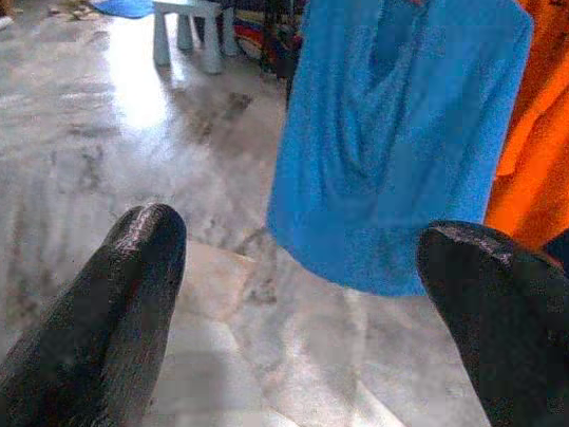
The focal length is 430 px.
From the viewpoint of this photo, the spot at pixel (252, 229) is 117.5 centimetres away.
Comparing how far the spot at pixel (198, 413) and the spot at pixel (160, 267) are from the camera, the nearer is the spot at pixel (160, 267).
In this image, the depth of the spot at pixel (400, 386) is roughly 88.4 centimetres.
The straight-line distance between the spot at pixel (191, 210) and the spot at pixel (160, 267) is 115.6 centimetres.
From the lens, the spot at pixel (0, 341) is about 87.8 centimetres away.
